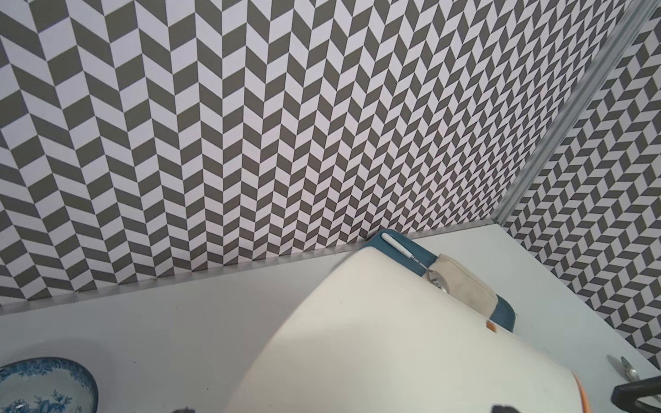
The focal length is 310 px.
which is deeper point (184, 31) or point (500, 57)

Point (500, 57).

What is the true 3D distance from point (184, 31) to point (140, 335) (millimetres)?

340 millimeters.

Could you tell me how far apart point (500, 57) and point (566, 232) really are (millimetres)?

456 millimeters.

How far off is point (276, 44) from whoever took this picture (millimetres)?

377 millimeters.

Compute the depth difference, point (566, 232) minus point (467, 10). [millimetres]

281 millimeters.

